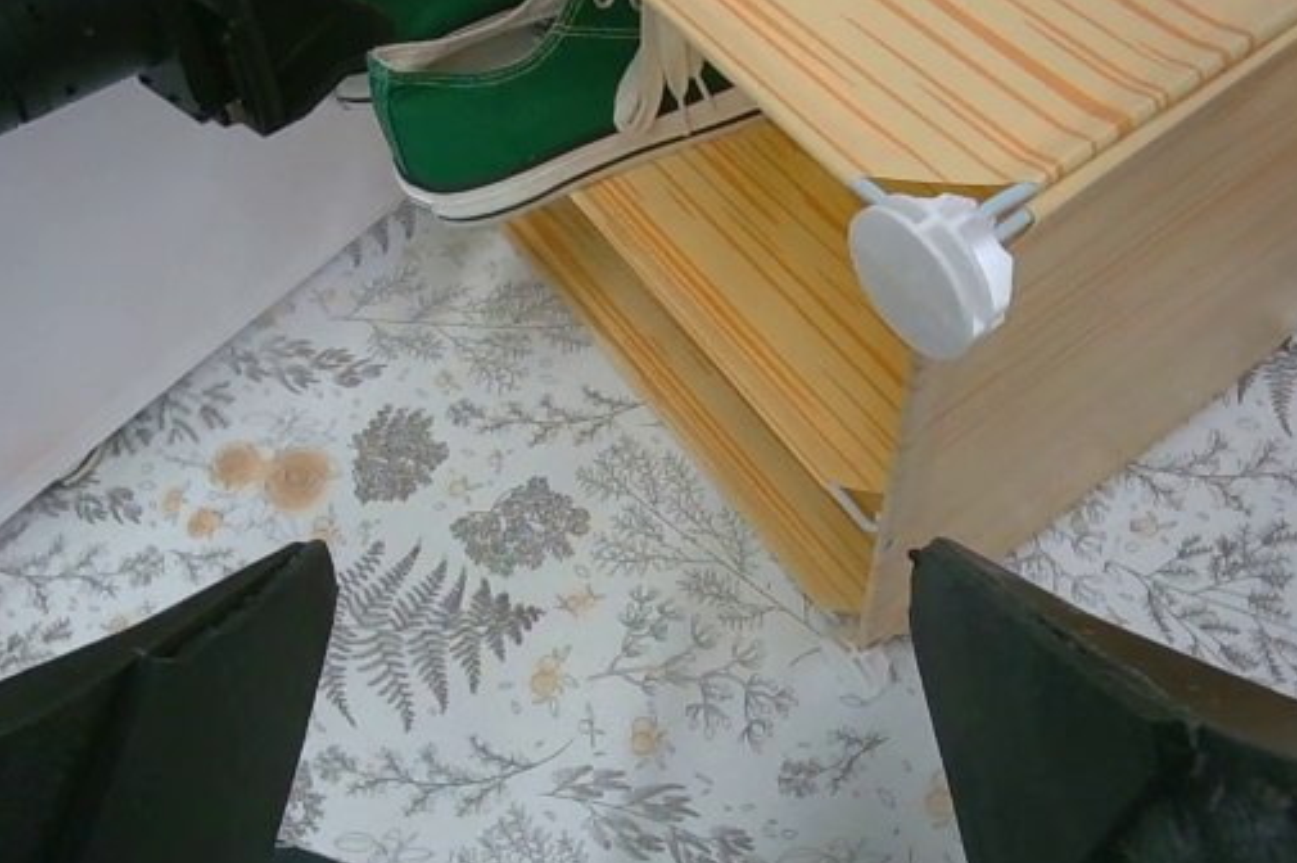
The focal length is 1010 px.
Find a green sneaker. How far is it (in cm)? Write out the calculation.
Pixel: (514, 109)
Opposite edges: (522, 4), (592, 181)
Span in the image = √((592 - 522)² + (181 - 4)²) = 190 px
Real span ≈ 7.7 cm
Depth = focal length × real span / span in the image = 1010 × 7.7 / 190 = 40.9 cm
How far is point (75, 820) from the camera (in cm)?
8.0
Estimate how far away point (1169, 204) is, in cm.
24.6
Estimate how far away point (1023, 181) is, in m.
0.208
